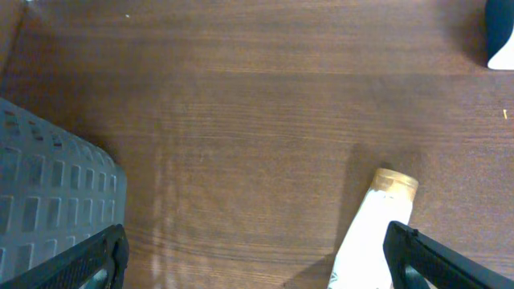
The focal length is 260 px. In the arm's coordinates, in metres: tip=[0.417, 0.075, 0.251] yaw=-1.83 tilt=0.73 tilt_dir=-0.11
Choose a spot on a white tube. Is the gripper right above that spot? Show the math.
White tube: at (361, 269)
Going straight down, the gripper lands at: (281, 222)
Offset right in the image: about 0.092 m
Offset up in the image: about -0.051 m
Image right, in the arm's axes = (cos(yaw), sin(yaw)) = (cos(-1.83), sin(-1.83)) = (-0.256, -0.967)
Image up, in the arm's axes = (-sin(yaw), cos(yaw)) = (0.967, -0.256)
Move = offset right * image right + offset up * image up = 0.092 * (-0.256, -0.967) + (-0.051) * (0.967, -0.256) = (-0.073, -0.076) m
New position = tip + move = (0.417, 0.075) + (-0.073, -0.076) = (0.344, -0.001) m
Distance to move = sqrt((-0.073)^2 + (-0.076)^2) = 0.105 m
Lined up (within 0.02 m)? 0.105 >= 0.02, so no
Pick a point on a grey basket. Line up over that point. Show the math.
Grey basket: at (63, 180)
Going straight down, the gripper lands at: (281, 222)
Offset right in the image: about -0.200 m
Offset up in the image: about 0.037 m
Image right, in the arm's axes = (cos(yaw), sin(yaw)) = (cos(-1.83), sin(-1.83)) = (-0.256, -0.967)
Image up, in the arm's axes = (-sin(yaw), cos(yaw)) = (0.967, -0.256)
Move = offset right * image right + offset up * image up = -0.200 * (-0.256, -0.967) + 0.037 * (0.967, -0.256) = (0.087, 0.184) m
New position = tip + move = (0.417, 0.075) + (0.087, 0.184) = (0.504, 0.259) m
Distance to move = sqrt(0.087^2 + 0.184^2) = 0.204 m
Already lined up (within 0.02 m)? 0.204 >= 0.02, so no
